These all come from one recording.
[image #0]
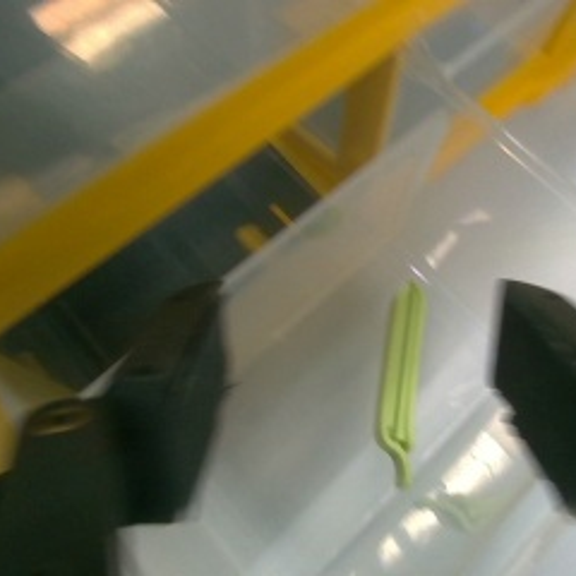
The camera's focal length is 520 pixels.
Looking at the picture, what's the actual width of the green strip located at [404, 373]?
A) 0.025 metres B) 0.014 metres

B) 0.014 metres

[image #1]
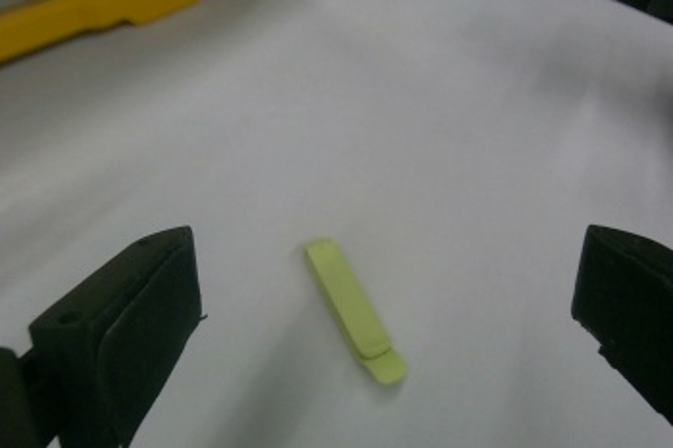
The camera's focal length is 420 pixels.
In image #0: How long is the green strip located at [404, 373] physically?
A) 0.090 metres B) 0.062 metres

B) 0.062 metres

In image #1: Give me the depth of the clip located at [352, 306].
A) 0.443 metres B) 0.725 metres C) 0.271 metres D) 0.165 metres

D) 0.165 metres

